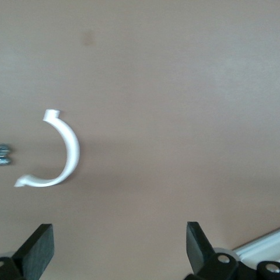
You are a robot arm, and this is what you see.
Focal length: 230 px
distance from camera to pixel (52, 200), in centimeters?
53
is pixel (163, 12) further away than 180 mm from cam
yes
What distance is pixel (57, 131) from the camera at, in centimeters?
50
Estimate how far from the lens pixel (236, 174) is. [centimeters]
49
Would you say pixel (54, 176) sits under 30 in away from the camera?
yes
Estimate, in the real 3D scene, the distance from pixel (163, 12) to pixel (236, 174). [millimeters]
363
